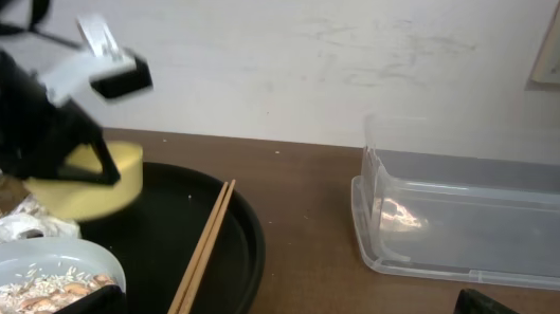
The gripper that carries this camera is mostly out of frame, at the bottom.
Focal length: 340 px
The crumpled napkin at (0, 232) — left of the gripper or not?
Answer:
yes
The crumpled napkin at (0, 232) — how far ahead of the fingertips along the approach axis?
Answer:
0.205 m
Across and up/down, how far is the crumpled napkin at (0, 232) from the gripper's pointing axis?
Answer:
0.281 m to the left and 0.114 m down
